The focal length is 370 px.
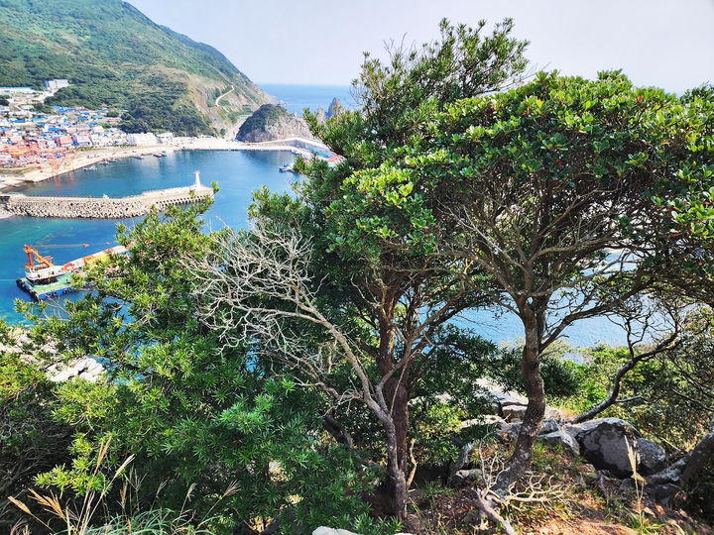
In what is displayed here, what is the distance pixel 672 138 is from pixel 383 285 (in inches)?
133

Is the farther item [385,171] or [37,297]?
[37,297]

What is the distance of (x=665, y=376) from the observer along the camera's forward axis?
285 inches

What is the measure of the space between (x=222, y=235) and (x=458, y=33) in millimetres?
4610

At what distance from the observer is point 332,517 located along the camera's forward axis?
4.21 metres

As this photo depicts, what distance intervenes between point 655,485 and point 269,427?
17.1ft

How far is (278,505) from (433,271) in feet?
12.8

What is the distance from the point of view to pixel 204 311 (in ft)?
17.7

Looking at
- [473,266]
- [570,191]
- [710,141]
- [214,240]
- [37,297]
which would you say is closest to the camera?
[710,141]

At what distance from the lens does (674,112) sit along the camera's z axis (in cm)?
324

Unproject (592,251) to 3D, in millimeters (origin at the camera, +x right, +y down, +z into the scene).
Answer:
(3056, -212, 4746)

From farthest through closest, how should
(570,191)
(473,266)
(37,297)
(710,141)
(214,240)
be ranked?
(37,297), (473,266), (214,240), (570,191), (710,141)

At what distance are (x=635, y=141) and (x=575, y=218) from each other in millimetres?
1159

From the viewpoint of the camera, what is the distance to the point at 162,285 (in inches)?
219

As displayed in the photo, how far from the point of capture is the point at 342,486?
444cm

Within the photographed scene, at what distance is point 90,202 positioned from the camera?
51750 mm

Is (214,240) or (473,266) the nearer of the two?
(214,240)

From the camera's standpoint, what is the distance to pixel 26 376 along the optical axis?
552cm

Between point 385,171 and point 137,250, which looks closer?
point 385,171

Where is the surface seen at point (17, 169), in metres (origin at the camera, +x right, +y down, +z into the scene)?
(-60.24, -17.32, 64.88)

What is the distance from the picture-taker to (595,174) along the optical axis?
355 centimetres

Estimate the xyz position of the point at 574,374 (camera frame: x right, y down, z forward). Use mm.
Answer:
(4314, 2133, 7250)

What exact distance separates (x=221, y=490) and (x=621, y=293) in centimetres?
630
